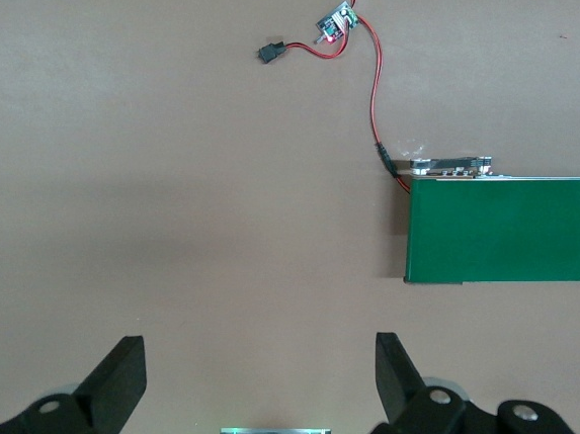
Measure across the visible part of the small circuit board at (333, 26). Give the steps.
True span: about 6.1 cm
Edge pixels: (317, 39), (353, 11)
Span in the image = sqrt((353 - 317)^2 + (39 - 11)^2) = 46 px
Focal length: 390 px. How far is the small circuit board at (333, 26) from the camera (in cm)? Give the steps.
Depth = focal length * true span / span in the image = 390 * 6.1 / 46 = 51.7 cm
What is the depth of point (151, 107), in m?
0.576
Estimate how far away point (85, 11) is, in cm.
54.9
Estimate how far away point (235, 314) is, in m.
0.643
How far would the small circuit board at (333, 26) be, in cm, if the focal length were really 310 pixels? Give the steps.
Depth = focal length * true span / span in the image = 310 * 6.1 / 46 = 41.1 cm
